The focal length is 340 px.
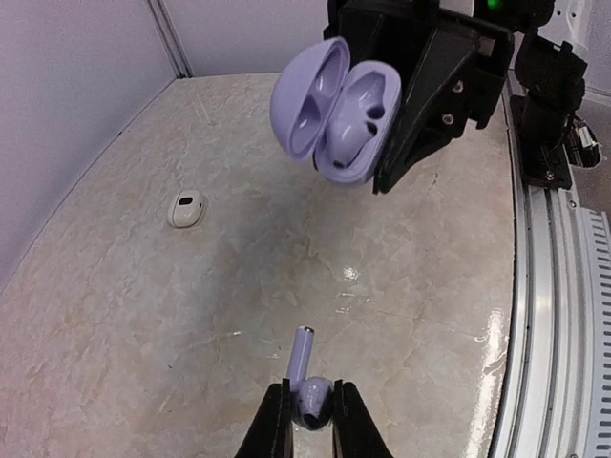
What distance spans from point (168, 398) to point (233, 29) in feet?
2.345

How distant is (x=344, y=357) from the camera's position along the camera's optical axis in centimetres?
27.7

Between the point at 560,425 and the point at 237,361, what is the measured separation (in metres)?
0.296

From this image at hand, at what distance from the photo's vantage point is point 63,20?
438 millimetres

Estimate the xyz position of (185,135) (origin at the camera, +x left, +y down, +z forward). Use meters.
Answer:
(0.208, -0.161, 0.541)

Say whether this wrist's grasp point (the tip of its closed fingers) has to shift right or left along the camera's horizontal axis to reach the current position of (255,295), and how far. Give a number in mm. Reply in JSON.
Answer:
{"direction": "left", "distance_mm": 52}

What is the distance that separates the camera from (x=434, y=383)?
246mm

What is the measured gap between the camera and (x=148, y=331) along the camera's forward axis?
32.5 centimetres

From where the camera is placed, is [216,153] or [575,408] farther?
[216,153]

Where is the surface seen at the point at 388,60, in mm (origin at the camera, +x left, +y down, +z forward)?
(-40, -83, 148)

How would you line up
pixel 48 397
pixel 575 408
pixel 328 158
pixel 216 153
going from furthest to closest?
pixel 216 153 → pixel 48 397 → pixel 575 408 → pixel 328 158

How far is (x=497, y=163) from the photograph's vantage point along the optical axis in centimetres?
37.5

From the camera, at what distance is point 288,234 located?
0.369m

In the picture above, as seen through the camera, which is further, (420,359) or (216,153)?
(216,153)

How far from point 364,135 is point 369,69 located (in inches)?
1.06

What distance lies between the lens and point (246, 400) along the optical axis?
26.7 centimetres

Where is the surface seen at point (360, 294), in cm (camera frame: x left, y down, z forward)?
(-5.0, 6.1, 31.0)

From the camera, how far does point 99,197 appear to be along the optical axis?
494 millimetres

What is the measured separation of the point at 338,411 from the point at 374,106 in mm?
97

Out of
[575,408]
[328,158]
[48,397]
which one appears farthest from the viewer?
[48,397]

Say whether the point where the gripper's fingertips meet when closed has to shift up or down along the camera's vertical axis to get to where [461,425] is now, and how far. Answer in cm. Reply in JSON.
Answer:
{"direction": "down", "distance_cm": 10.6}

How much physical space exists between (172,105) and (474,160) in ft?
1.889

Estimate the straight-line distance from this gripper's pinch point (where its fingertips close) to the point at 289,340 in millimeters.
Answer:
208

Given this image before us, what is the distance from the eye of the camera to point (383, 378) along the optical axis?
0.848 feet

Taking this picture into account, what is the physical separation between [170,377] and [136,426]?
64mm

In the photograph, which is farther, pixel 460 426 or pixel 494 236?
pixel 494 236

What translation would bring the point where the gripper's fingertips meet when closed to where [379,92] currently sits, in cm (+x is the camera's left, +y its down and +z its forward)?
(-2.5, -10.0, 1.9)
